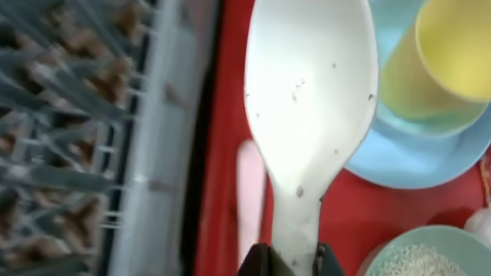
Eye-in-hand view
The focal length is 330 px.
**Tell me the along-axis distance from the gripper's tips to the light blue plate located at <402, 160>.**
roughly 17.1 centimeters

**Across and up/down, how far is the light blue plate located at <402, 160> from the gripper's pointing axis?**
8.9 centimeters right / 6.0 centimeters down

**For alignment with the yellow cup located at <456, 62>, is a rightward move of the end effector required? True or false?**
true

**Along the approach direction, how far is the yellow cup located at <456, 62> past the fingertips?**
roughly 14.8 centimeters

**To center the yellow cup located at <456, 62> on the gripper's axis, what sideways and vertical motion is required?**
10.6 centimeters right / 2.6 centimeters up

